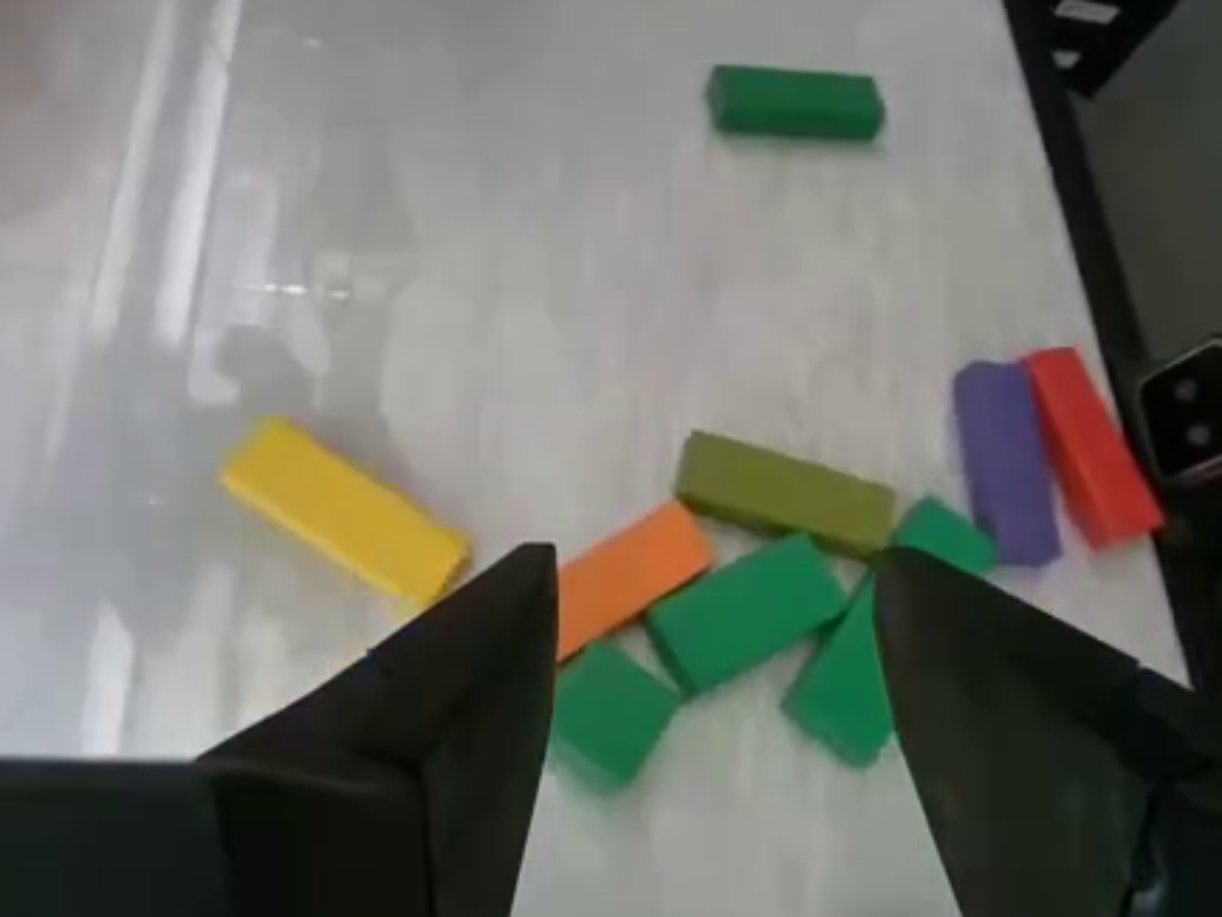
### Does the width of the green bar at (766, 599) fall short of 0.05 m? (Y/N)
Y

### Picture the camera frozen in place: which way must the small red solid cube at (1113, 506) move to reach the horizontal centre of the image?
left

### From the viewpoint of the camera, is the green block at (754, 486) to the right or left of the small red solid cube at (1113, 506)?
left

